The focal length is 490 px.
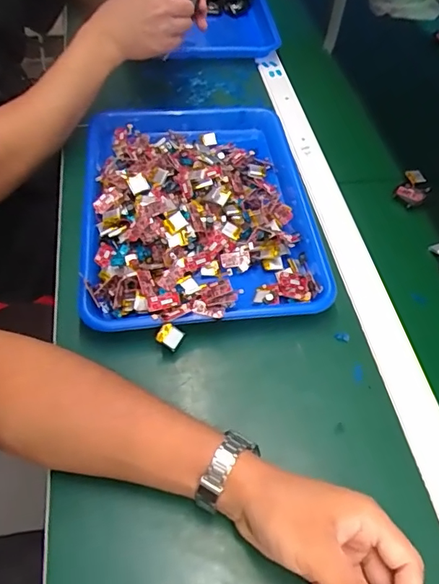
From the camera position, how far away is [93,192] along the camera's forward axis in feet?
1.778

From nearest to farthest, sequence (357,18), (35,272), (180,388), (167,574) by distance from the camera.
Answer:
1. (167,574)
2. (180,388)
3. (35,272)
4. (357,18)

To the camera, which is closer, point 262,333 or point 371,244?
point 262,333

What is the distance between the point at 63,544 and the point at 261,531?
15.3 cm

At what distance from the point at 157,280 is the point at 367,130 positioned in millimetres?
1623

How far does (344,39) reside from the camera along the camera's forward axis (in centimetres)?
144.7

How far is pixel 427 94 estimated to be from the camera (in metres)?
1.668

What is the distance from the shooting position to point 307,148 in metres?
0.646

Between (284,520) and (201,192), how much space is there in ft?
1.126

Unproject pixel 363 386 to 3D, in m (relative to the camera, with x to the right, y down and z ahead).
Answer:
(0.133, 0.087, 0.458)

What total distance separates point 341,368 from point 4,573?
390 mm

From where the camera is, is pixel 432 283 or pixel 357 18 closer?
pixel 432 283

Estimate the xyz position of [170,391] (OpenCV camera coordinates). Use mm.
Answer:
(-44, 89, 450)

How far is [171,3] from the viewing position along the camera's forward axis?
0.551 meters

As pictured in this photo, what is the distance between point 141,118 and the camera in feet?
2.094

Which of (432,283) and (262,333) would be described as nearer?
(262,333)

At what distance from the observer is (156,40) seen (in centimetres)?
56.0

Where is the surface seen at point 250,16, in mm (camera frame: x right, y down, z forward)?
(54, -491, 852)

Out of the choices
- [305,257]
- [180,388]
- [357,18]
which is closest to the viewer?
[180,388]

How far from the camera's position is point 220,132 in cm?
65.0

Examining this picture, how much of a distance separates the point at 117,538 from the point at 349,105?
67.27 inches

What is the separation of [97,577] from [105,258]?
0.269 m

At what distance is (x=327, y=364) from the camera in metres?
0.466
